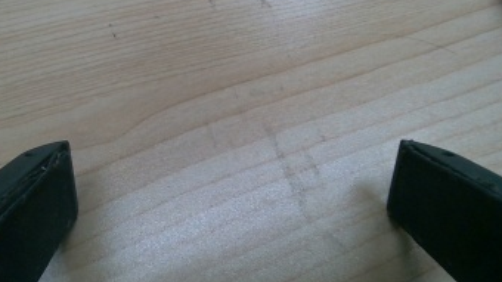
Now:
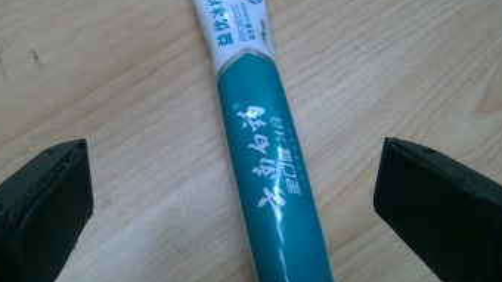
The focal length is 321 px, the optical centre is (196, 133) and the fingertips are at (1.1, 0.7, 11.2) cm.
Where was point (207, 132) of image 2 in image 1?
out of view
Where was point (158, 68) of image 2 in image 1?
[447, 44]
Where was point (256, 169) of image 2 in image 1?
out of view
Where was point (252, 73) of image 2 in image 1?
out of view
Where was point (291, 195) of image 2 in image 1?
out of view
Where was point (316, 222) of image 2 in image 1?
out of view
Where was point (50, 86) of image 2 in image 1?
[280, 31]
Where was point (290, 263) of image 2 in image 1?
out of view
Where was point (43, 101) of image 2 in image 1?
[269, 47]
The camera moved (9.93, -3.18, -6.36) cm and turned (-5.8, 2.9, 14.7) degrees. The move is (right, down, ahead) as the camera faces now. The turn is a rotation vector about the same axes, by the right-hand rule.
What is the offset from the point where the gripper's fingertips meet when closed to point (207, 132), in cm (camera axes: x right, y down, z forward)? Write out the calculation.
In image 1: out of view, so can't triangulate
Depth by eye ≈ 17.1 cm
Right of the camera = (x - centre x) · depth / focal length = (207 - 196) · 17.1 / 321 = 0.6 cm
Down from the camera = (y - centre y) · depth / focal length = (132 - 133) · 17.1 / 321 = -0.1 cm
Offset = (right, down, depth) - fingertips = (0.6, -0.1, 17.1) - (1.1, 0.7, 11.2) = (-0.5, -0.8, 5.9) cm
Between the fingers? no
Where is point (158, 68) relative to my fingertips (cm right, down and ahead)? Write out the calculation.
In image 1: (447, 44)
Lens distortion: small
With the camera's turn undone = (447, 44) rotated by (5.8, -2.9, -14.7) degrees = (397, -48)
Shift in x = 397 - 158 = 239 px
Pixels from centre = 397 - 196 = 201 px
Depth = (focal length · move right - pixels from centre · move ahead) / shift = (321 · 9.93 - 201 · (-6.36)) / 239 = (3187.53 - (-1278.36)) / 239 = 4465.89 / 239 = 18.7 cm
Right of the camera = (x - centre x) · depth / focal length = (158 - 196) · 18.7 / 321 = -2.2 cm
Down from the camera = (y - centre y) · depth / focal length = (68 - 133) · 18.7 / 321 = -3.8 cm
Offset = (right, down, depth) - fingertips = (-2.2, -3.8, 18.7) - (1.1, 0.7, 11.2) = (-3.3, -4.5, 7.5) cm
Between the fingers? no
